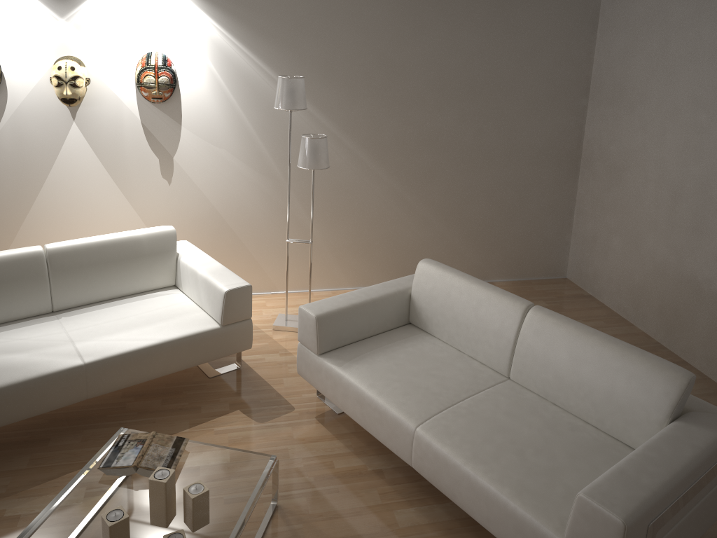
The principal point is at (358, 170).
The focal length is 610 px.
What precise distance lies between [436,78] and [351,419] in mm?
2488

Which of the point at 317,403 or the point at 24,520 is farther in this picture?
the point at 317,403

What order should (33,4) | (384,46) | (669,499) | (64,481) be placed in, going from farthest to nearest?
(384,46)
(33,4)
(64,481)
(669,499)

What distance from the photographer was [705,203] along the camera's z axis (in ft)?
12.3

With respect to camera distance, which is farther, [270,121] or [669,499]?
[270,121]

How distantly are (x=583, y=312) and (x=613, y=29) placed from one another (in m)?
2.12

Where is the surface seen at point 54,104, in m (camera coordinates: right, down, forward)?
(-1.98, -0.43, 3.99)

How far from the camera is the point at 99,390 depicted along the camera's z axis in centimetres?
292

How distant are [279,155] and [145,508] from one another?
2.59 metres

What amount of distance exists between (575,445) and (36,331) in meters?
2.58

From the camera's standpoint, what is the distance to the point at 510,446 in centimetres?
238

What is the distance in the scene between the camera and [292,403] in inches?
129

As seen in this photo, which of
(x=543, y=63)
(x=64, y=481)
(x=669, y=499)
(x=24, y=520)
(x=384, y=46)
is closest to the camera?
(x=669, y=499)

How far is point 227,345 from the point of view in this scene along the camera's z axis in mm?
3328

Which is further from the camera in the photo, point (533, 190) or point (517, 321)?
point (533, 190)

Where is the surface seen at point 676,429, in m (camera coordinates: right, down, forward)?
(1.16, 0.94, 2.24)

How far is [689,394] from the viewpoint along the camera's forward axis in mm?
2345

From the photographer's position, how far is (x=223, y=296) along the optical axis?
327 centimetres

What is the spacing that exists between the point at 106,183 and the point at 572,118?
11.6 feet

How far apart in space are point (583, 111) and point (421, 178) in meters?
1.44

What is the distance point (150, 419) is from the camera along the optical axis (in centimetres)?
308

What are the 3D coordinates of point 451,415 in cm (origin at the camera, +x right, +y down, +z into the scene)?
(39, 102, 257)

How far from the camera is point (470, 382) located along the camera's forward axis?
9.25 feet
